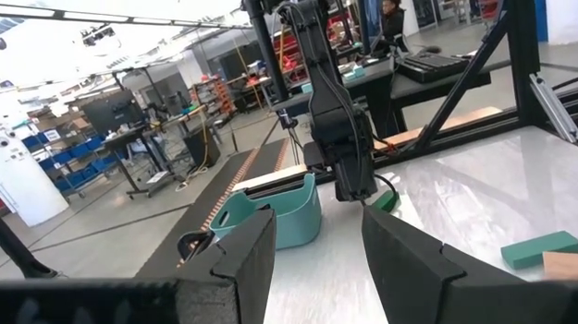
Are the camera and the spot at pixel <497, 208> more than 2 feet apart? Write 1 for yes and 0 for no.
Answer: 0
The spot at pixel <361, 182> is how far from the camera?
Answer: About 1.5 feet.
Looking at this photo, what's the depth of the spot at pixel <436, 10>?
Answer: About 16.4 feet.
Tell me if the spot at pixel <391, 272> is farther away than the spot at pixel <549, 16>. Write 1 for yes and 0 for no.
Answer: 0
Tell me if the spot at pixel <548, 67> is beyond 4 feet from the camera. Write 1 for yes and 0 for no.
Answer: 1
